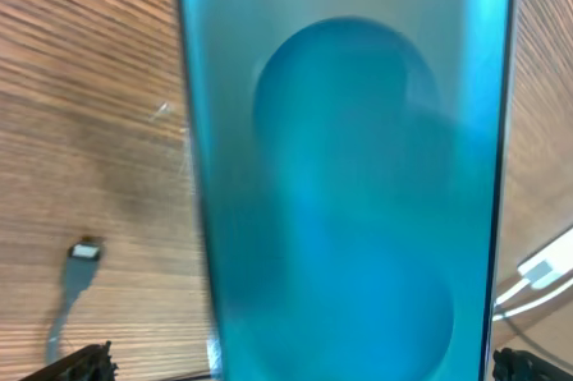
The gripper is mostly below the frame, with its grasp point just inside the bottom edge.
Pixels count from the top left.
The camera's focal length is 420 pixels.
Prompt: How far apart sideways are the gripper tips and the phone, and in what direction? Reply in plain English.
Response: About 0.7 cm right, I think.

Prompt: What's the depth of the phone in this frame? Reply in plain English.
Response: 7.9 cm.

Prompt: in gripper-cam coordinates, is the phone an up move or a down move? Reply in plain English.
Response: Move up in the image.

